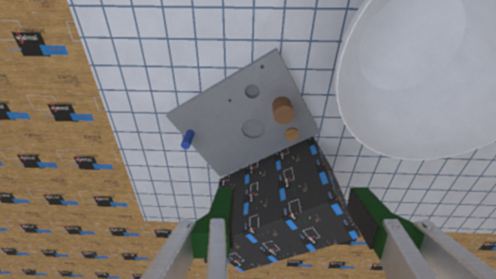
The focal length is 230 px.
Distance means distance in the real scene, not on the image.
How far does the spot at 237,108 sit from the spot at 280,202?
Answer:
15.3 cm.
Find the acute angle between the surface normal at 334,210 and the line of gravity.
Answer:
0°.
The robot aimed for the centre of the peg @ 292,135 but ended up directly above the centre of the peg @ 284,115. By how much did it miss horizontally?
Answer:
5.6 cm.
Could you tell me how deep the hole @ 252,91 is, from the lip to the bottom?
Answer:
1.3 cm.
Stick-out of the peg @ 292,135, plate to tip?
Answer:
0.6 cm.
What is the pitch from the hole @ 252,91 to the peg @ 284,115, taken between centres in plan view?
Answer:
5.1 cm.
